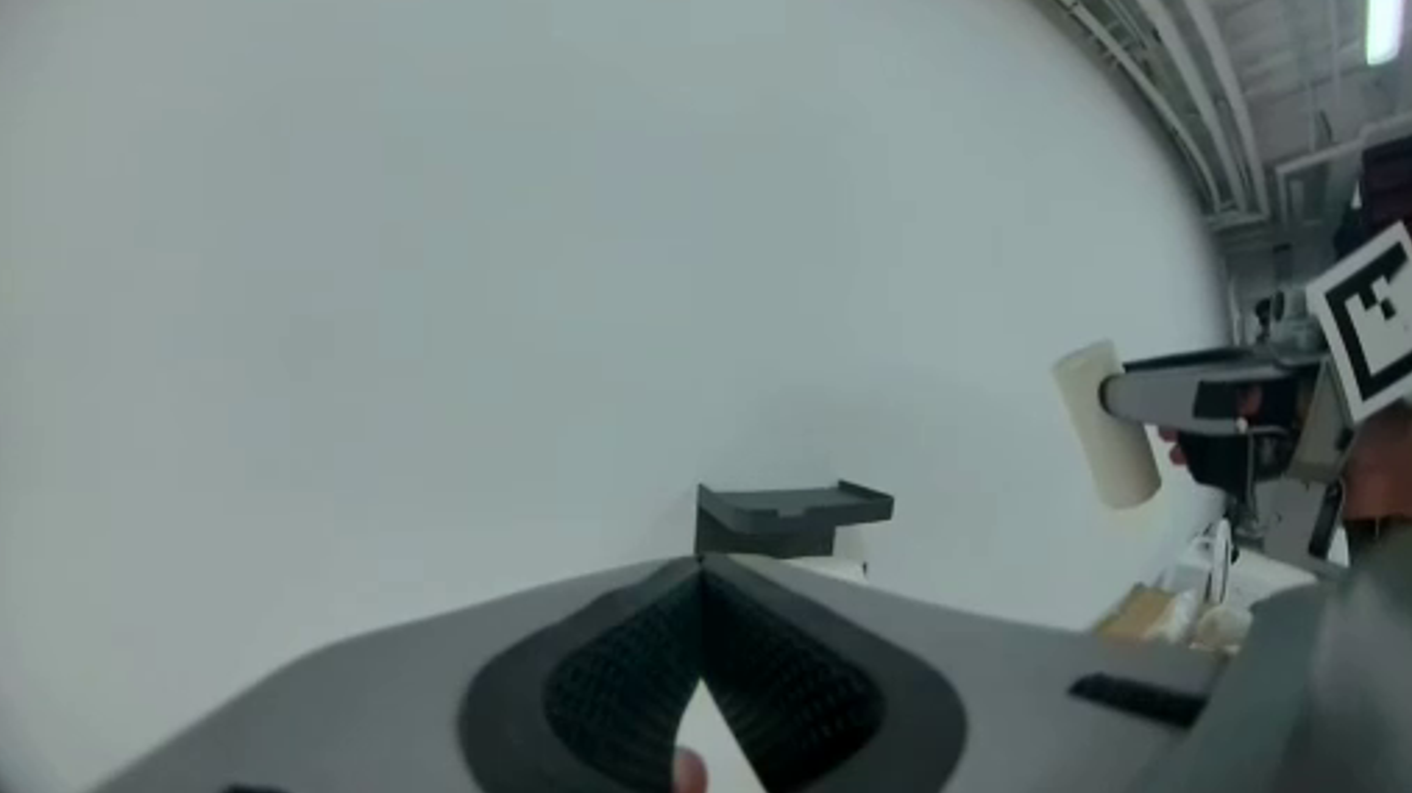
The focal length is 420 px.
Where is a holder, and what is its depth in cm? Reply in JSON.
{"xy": [795, 516], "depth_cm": 32.2}
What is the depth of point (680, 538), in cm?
37.9
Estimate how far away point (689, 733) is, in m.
0.366
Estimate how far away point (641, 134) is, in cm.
39.0
